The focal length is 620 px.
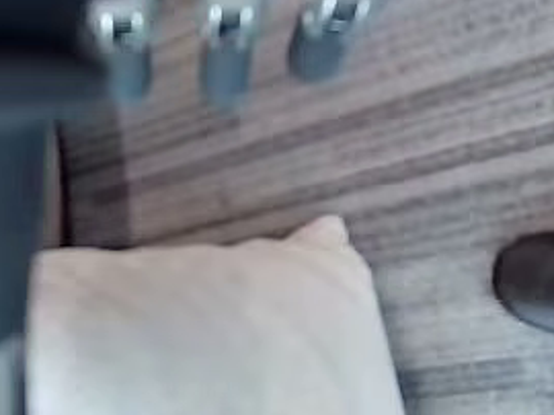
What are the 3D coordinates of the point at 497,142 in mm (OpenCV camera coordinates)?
(153, -46, 503)

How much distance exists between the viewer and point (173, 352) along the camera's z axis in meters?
0.259

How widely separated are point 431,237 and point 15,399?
1.472 ft

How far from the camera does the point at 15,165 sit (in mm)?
61

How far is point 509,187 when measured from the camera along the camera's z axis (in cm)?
49.7

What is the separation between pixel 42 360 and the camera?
21.1 centimetres

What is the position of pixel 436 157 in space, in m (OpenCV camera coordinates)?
(0.114, -0.037, 0.510)

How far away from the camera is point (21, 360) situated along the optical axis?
0.076 m

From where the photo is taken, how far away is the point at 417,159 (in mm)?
513

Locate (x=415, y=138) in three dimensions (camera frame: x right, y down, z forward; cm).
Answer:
(10.1, -5.2, 51.6)

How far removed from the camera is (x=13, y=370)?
0.075 metres

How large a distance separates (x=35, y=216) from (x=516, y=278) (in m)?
0.445

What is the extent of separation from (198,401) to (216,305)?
0.051 m

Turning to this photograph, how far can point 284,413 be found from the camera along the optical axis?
301mm

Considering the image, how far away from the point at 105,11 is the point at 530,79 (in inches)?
17.23

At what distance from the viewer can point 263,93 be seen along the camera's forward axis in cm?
55.3

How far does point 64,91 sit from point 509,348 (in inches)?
18.47
